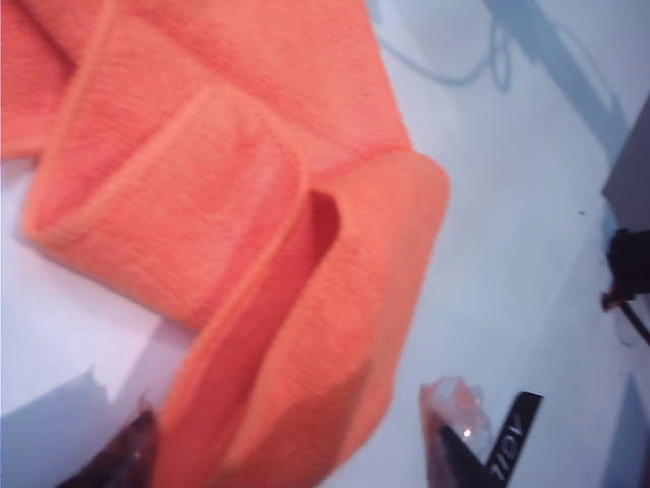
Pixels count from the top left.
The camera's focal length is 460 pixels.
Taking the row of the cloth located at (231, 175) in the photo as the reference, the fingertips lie below it.
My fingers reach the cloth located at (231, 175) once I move 2 centimeters left, 3 centimeters up and 7 centimeters forward.
